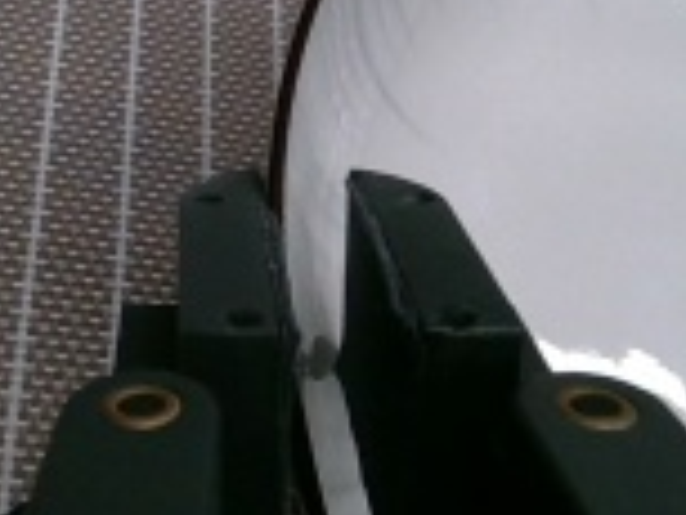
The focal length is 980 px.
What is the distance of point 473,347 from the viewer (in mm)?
76

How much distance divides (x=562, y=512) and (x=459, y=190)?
82 millimetres

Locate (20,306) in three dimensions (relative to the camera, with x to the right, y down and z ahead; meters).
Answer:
(-0.045, 0.007, 0.131)

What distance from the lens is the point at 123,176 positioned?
0.146m

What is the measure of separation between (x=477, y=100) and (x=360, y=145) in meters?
0.030

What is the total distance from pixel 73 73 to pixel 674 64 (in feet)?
0.338

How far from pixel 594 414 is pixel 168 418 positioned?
0.031 metres

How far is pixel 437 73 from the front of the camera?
5.84 inches

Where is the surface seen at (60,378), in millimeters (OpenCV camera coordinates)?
(-39, 16, 130)

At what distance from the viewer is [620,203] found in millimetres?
159

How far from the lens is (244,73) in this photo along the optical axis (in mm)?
164

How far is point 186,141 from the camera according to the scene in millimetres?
154

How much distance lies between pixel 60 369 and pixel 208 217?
49 mm

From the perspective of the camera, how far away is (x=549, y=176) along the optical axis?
155 mm

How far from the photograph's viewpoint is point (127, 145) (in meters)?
0.149

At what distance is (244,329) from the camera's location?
76 mm

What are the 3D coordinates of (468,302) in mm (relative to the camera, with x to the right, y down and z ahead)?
(10, 3, 79)
